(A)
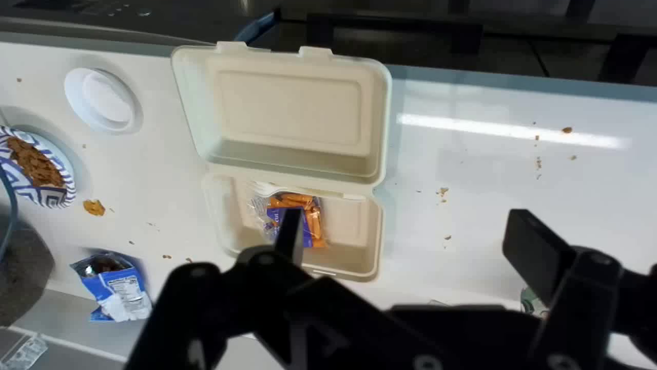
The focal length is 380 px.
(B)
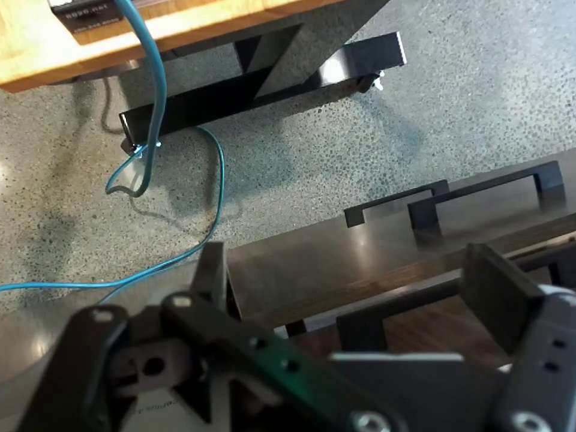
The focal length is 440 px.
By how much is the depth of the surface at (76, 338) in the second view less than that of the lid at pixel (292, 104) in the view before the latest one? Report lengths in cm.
33.1 cm
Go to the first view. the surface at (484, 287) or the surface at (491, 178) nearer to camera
the surface at (491, 178)
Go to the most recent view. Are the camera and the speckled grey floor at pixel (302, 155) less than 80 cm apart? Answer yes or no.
no
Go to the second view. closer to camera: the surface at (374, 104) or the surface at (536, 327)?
the surface at (536, 327)
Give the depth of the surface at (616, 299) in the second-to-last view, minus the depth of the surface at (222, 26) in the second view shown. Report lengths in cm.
-23.3 cm
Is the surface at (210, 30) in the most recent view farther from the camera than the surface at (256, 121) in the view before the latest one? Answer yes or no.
no
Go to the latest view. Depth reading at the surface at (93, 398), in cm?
8.1 cm
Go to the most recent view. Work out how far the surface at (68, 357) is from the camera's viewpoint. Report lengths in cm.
9.1 cm
